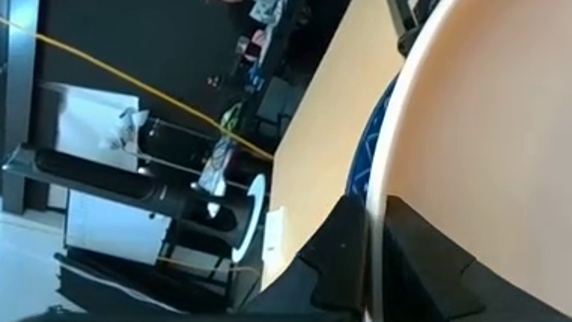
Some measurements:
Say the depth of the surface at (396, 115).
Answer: 108 mm
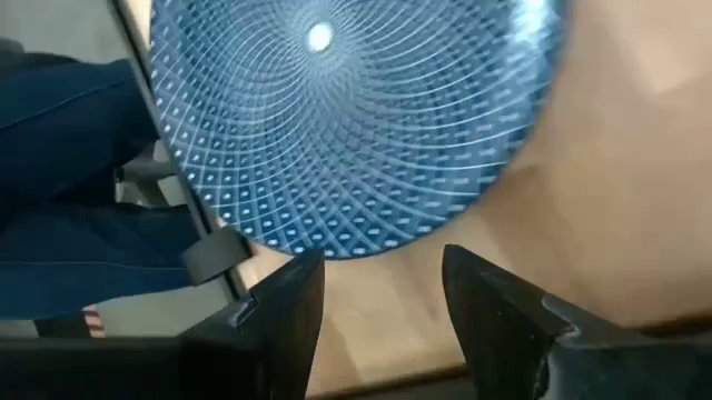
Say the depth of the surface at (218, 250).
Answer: 232 mm
